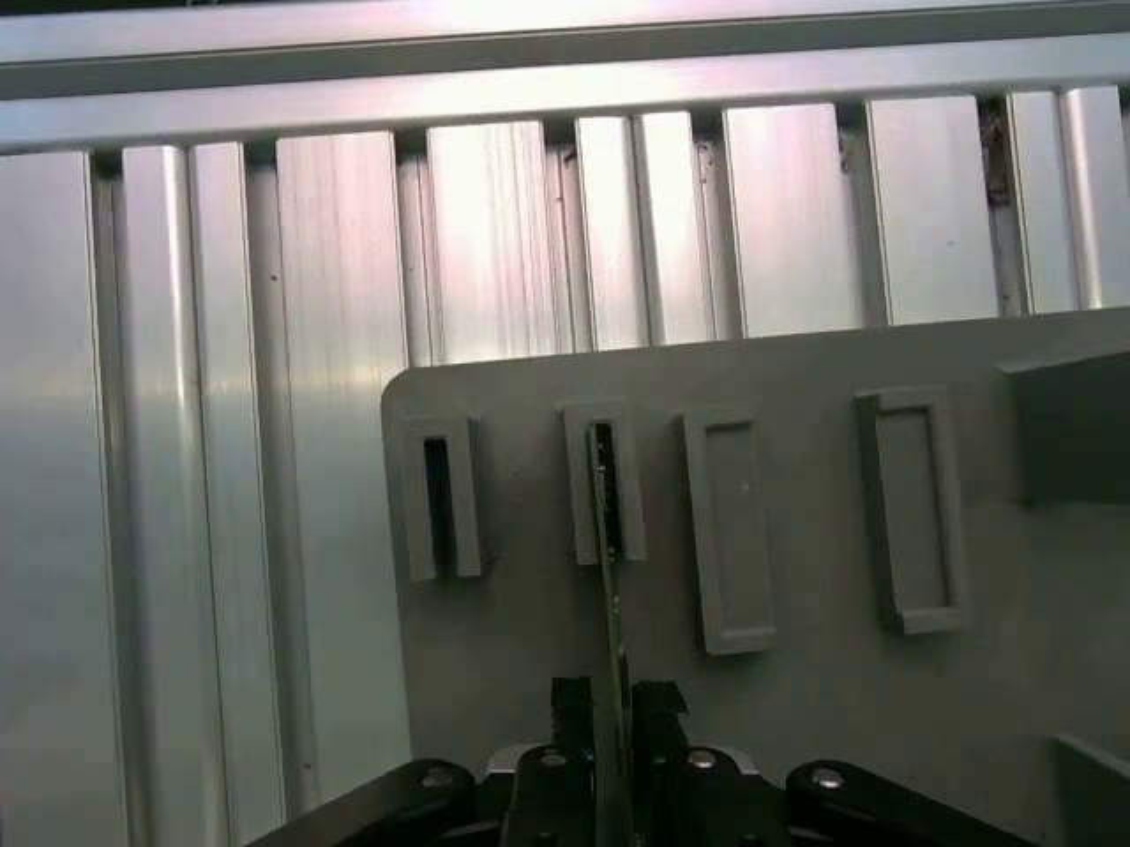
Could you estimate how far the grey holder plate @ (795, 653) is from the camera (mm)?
174mm

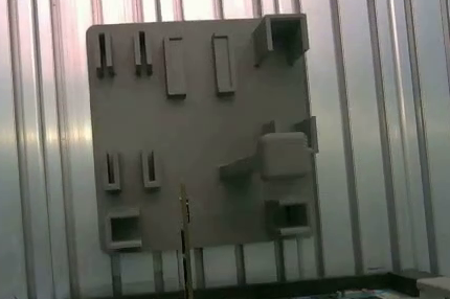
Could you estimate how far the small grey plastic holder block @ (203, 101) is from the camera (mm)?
396mm

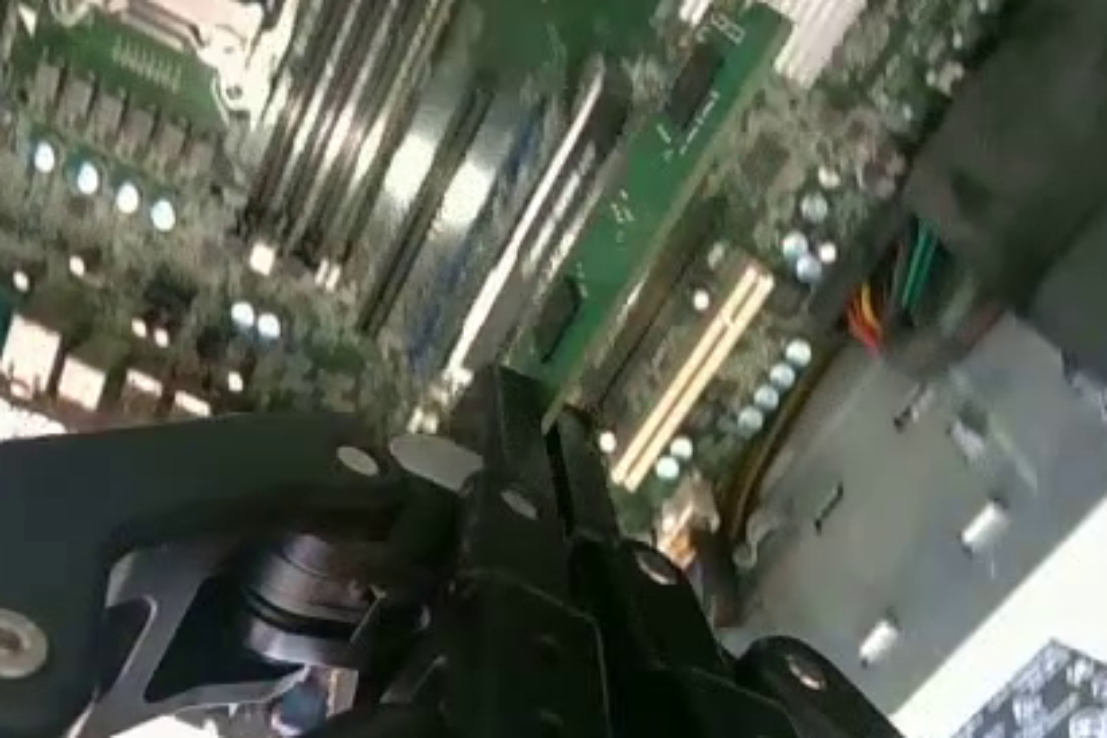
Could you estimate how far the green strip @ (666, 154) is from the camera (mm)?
161mm

